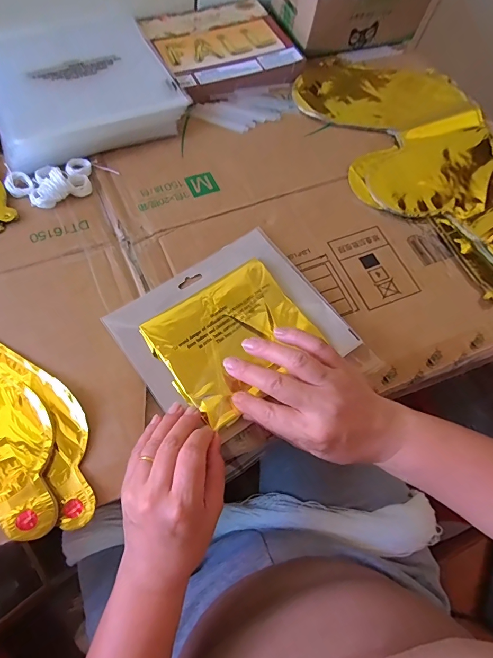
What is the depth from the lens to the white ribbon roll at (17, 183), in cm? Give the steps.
Opposite edges: (4, 185), (34, 185)
True size parallel to the image plane ≈ 3.4 cm
Size in the image = 34 - 4 = 30 px
Focal length ≈ 370 px
Depth = focal length * true size / size in the image = 370 * 3.4 / 30 = 41.9 cm
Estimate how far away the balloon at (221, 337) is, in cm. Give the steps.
Opposite edges: (172, 385), (283, 292)
True size parallel to the image plane ≈ 13.9 cm
Size in the image = sqrt((283 - 172)^2 + (385 - 292)^2) = 145 px
Depth = focal length * true size / size in the image = 370 * 13.9 / 145 = 35.5 cm
